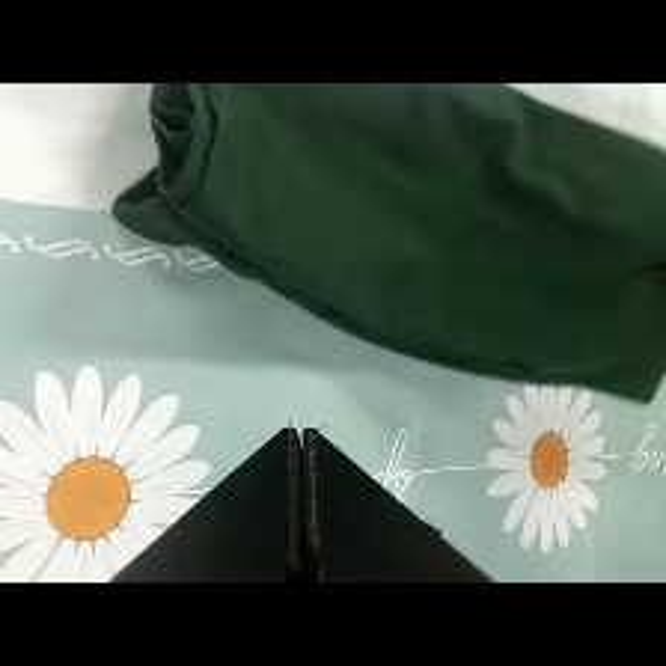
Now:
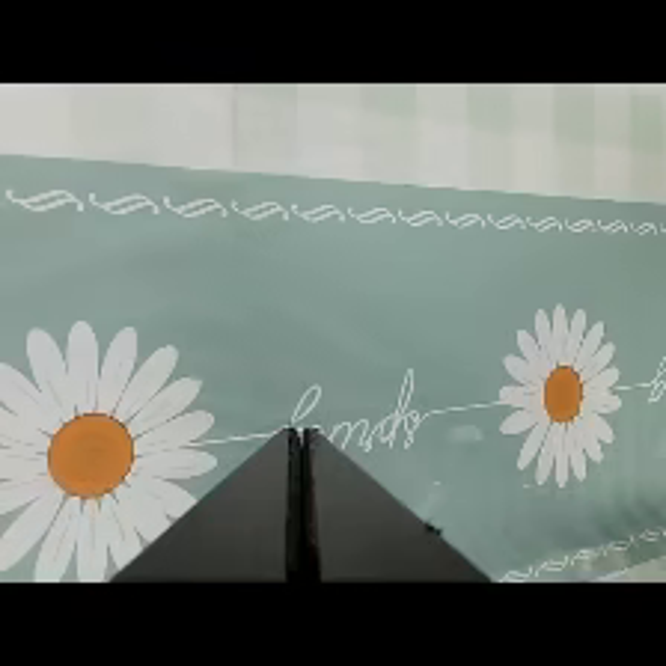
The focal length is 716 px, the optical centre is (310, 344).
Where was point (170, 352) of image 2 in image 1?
[173, 400]
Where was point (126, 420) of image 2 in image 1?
[125, 465]
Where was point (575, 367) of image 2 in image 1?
[562, 433]
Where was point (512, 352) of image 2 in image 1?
[502, 416]
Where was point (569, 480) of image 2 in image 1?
[553, 546]
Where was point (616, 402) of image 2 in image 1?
[601, 471]
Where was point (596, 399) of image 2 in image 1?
[581, 467]
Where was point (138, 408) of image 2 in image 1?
[138, 454]
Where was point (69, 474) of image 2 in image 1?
[66, 516]
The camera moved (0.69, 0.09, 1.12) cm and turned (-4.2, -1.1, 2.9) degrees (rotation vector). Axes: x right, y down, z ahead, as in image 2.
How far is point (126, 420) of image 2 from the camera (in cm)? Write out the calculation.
Match in image 1: (125, 465)
Lens distortion: small
Corrected for the turn = (125, 465) rotated by (4.2, 1.1, -2.9) degrees = (146, 420)
Disparity in x = 146 - 126 = 20 px
Pixels from centre = 146 - 310 = -164 px
Depth = (focal length × move right - pixels from centre × move ahead) / disparity = (716 × 0.69 - (-164) × 1.12) / 20 = (494.04 - (-183.68)) / 20 = 677.72 / 20 = 33.9 cm
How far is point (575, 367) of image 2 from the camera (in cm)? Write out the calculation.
Match in image 1: (562, 433)
Lens distortion: small
Corrected for the turn = (562, 433) rotated by (4.2, 1.1, -2.9) degrees = (579, 367)
Disparity in x = 579 - 575 = 4 px, too small to triangulate
Depth by eye ≈ 49.7 cm
